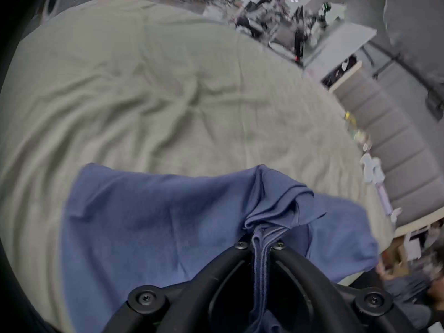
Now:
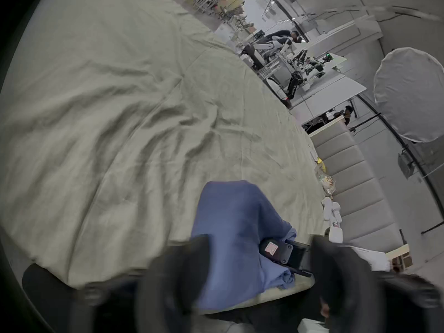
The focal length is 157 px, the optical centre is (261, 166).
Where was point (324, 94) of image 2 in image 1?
[334, 46]
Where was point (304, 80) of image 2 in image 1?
[309, 35]
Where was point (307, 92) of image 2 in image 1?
[316, 48]
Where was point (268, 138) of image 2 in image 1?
[280, 100]
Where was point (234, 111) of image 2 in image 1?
[226, 78]
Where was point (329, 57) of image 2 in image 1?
[328, 7]
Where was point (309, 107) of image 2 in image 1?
[322, 62]
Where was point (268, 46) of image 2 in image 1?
[261, 12]
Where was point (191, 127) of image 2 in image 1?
[158, 115]
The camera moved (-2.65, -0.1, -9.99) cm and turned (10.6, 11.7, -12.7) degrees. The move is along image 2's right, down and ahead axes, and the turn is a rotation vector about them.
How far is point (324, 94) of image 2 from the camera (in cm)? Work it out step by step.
Same point in image 1: (334, 46)
Lens distortion: too large to triangulate
Depth by eye ≈ 305.3 cm
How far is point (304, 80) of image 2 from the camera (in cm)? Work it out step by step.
Same point in image 1: (309, 35)
Lens distortion: too large to triangulate
Depth by eye ≈ 241.8 cm
